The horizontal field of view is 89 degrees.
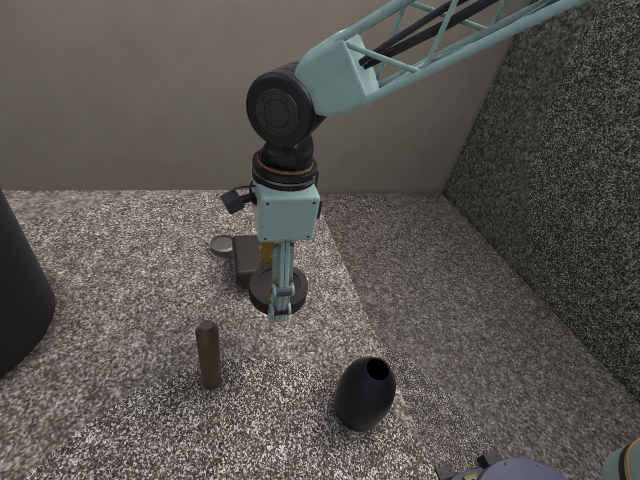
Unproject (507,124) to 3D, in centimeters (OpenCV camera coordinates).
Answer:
(134.6, -82.9, 235.5)

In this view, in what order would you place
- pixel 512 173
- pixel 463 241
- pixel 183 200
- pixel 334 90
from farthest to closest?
pixel 463 241, pixel 512 173, pixel 183 200, pixel 334 90

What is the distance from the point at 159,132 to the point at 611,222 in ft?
8.763

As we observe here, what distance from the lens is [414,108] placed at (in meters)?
2.431

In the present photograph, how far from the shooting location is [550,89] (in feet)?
6.710

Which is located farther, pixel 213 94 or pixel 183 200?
pixel 213 94

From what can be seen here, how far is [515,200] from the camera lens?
7.621ft

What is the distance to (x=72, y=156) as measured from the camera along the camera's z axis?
6.695 feet

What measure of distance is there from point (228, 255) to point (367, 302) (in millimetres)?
1187

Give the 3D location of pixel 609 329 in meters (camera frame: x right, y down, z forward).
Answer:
(1.588, 0.491, 1.800)

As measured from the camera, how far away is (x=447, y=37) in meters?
2.154

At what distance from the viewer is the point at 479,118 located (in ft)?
8.521

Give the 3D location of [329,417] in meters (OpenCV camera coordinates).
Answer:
(0.018, 0.336, 0.620)

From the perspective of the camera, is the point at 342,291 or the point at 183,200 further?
the point at 183,200

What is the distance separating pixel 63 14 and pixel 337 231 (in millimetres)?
1896

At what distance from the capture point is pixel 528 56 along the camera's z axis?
217.4 centimetres

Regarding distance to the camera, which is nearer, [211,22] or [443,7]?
[443,7]

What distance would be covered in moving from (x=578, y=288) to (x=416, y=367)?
1149 mm

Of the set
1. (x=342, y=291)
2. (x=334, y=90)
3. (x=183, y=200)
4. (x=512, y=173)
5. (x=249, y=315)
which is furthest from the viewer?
(x=512, y=173)

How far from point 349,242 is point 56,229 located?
1.696 meters

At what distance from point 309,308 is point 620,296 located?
1.877 metres

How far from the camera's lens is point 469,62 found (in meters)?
2.307

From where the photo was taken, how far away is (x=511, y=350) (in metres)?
1.813
